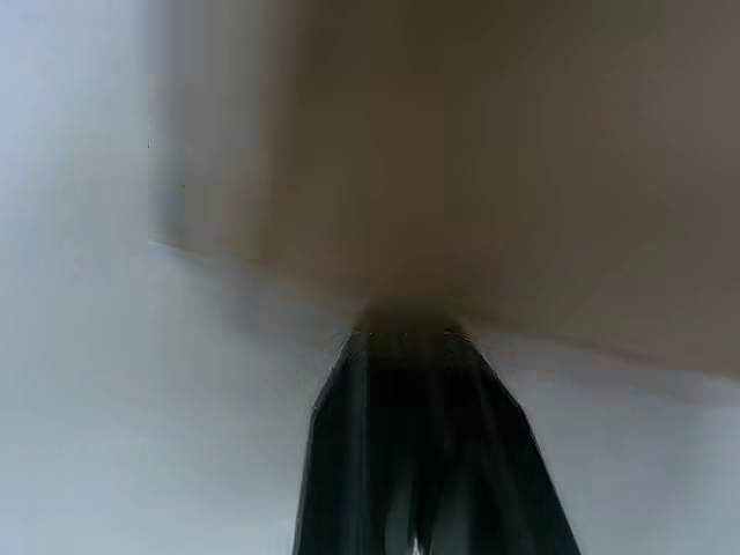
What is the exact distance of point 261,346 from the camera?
0.293ft

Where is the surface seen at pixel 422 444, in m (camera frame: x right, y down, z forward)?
(0.007, 0.022, 0.061)

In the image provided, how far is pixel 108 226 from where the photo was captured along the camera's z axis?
90 mm

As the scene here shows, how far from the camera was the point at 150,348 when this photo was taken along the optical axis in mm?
87

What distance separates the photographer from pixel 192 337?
0.291 feet

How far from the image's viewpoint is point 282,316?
0.297ft

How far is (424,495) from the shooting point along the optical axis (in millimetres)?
62

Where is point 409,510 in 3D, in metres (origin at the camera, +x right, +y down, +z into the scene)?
(0.006, 0.032, 0.062)

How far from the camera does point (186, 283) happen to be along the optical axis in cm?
9.1

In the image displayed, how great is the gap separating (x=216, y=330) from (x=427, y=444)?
0.048 metres

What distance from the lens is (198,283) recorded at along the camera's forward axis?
9.1 centimetres

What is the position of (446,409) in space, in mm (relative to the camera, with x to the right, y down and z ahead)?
(11, 18, 64)

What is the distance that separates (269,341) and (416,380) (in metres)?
0.034

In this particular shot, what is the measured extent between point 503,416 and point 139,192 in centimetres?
7.9

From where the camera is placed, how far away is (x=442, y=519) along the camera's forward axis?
0.061 metres
